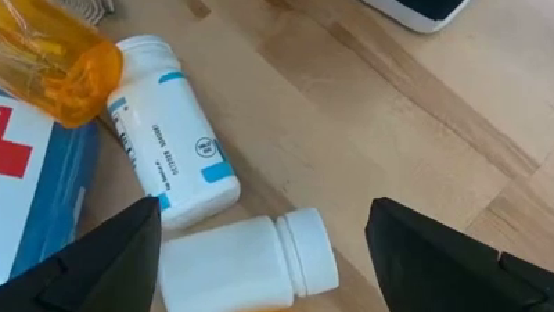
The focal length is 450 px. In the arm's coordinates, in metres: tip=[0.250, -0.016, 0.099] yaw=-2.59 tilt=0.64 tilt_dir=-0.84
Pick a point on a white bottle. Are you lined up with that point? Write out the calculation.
White bottle: pixel (234, 275)
Where the gripper would land if lowered vertically: (284, 243)
Error right in the picture ≈ -0.020 m
Error up in the picture ≈ -0.012 m
Picture right, in the arm's axes = (cos(yaw), sin(yaw)) = (cos(-2.59), sin(-2.59)) = (-0.852, -0.524)
Picture up, in the arm's axes = (-sin(yaw), cos(yaw)) = (0.524, -0.852)
Move = error right · picture right + error up · picture up = -0.020 · (-0.852, -0.524) + (-0.012) · (0.524, -0.852) = (0.011, 0.021) m
Goal = tip + move = (0.250, -0.016) + (0.011, 0.021) = (0.261, 0.005) m
Distance to move = √(0.011² + 0.021²) = 0.024 m
Lined up (within 0.02 m)? 0.024 ≥ 0.02, so no
